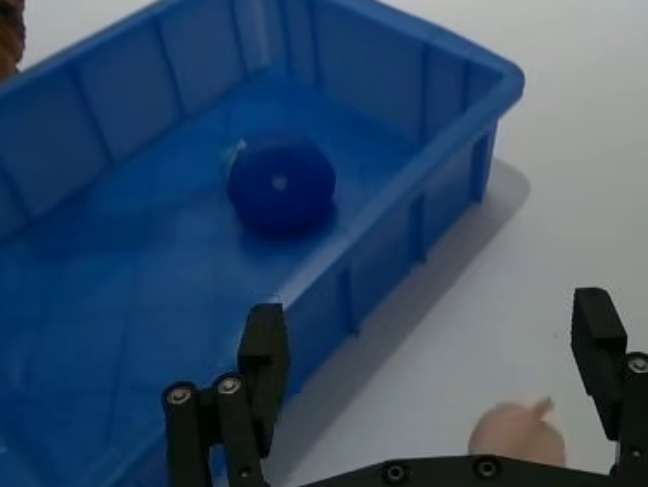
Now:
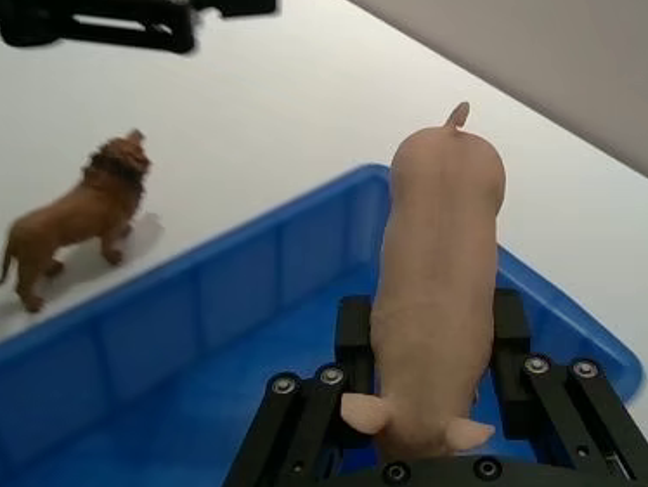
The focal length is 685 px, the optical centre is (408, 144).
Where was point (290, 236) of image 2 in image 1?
[171, 33]
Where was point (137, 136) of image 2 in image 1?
out of view
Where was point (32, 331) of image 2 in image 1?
out of view
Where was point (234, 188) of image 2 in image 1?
hidden
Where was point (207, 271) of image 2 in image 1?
[87, 69]
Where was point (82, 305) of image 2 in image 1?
out of view
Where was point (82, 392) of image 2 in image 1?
out of view
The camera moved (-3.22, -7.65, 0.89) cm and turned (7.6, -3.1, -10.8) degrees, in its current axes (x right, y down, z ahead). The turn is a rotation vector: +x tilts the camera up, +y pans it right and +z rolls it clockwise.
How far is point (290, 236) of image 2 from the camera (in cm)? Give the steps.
Same point in image 1: (171, 33)
Lens distortion: small
Without the rotation = (171, 33) rotated by (-7.6, 3.1, 10.8) degrees = (231, 88)
Parallax in y = 88 - 236 = -148 px
Pixels from centre = 88 - 144 = -56 px
Depth = (focal length * move down - pixels from centre * move ahead) / parallax = (685 * (-7.65) - (-56) * 0.89) / (-148) = (-5240.25 - (-49.84)) / (-148) = -5190.41 / (-148) = 35.1 cm
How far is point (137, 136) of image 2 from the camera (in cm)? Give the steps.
Same point in image 1: out of view, so can't triangulate
Depth ≈ 37.9 cm
